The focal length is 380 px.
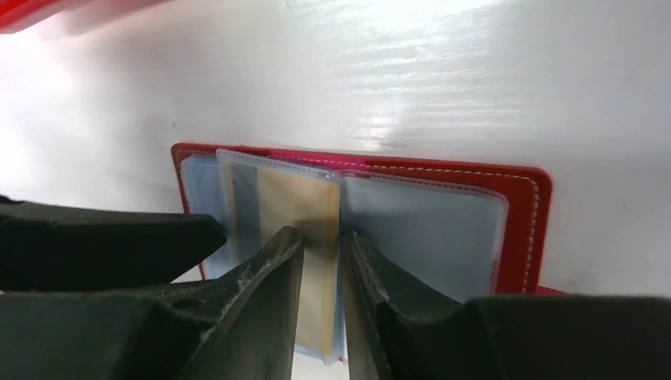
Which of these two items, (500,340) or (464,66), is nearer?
(500,340)

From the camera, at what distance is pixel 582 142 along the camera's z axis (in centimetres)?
10.6

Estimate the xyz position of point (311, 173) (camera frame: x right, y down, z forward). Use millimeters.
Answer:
(-9, -6, 145)

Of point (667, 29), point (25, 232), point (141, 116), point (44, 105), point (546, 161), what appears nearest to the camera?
point (667, 29)

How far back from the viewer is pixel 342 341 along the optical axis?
175mm

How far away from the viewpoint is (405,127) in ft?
0.42

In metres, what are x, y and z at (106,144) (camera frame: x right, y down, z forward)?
(-0.130, -0.026, 0.208)

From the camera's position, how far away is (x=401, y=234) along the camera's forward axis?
140 millimetres

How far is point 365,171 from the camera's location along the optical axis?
13.8 centimetres

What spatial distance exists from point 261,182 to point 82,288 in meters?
0.09

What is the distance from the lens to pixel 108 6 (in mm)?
167

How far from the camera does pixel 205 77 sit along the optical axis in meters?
0.16

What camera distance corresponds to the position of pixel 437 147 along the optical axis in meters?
0.12

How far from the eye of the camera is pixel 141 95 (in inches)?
7.07

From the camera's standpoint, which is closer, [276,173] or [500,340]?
[500,340]

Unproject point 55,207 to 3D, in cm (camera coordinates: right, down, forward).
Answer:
(-11.4, 0.7, 14.8)

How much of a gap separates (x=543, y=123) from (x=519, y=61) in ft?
0.06

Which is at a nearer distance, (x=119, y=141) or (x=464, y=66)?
(x=464, y=66)

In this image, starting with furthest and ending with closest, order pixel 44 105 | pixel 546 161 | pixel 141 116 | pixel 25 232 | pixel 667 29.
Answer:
pixel 44 105, pixel 141 116, pixel 25 232, pixel 546 161, pixel 667 29

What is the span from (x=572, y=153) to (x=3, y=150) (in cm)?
35.6

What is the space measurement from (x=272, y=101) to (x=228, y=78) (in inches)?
0.88

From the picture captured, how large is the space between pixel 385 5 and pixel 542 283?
10.4cm

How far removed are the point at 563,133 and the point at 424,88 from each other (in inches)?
1.65
